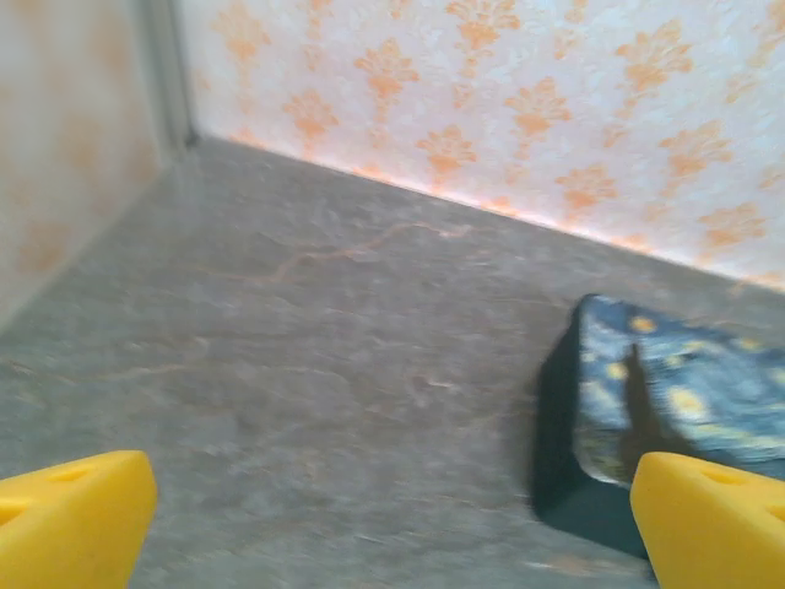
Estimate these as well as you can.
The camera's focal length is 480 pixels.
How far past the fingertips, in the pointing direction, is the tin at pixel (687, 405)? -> About 14.3 cm along the axis.
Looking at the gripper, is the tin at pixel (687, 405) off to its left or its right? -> I'm going with right.
